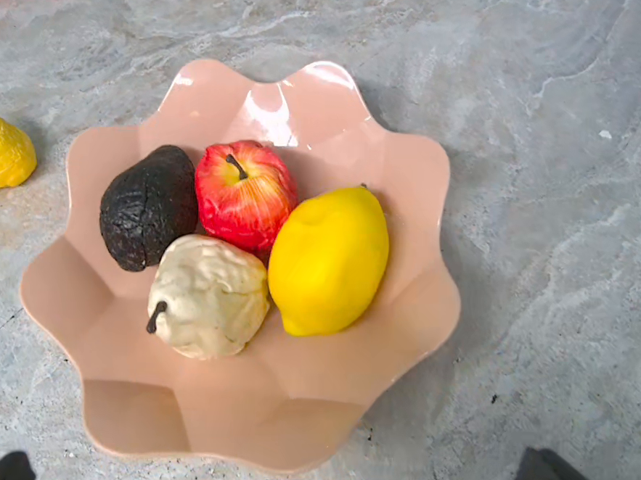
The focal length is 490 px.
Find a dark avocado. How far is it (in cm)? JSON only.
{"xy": [150, 194], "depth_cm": 28.7}
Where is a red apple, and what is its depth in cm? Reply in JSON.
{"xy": [247, 191], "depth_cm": 28.6}
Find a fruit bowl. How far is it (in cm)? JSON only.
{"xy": [266, 409], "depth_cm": 26.3}
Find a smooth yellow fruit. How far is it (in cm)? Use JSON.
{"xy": [329, 254], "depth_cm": 25.9}
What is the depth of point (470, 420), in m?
0.281
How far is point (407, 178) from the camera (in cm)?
30.5
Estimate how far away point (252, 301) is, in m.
0.275
